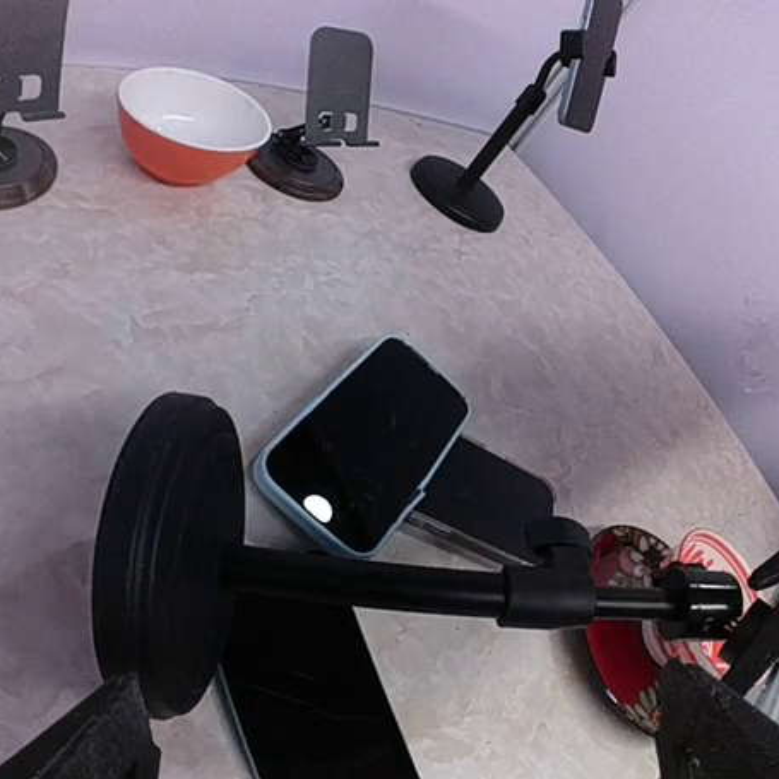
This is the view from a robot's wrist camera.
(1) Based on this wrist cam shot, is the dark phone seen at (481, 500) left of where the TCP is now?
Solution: no
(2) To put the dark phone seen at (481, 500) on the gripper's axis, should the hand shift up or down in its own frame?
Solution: down
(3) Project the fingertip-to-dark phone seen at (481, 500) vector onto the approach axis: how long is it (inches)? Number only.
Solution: 9.4
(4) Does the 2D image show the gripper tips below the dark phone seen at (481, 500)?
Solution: yes
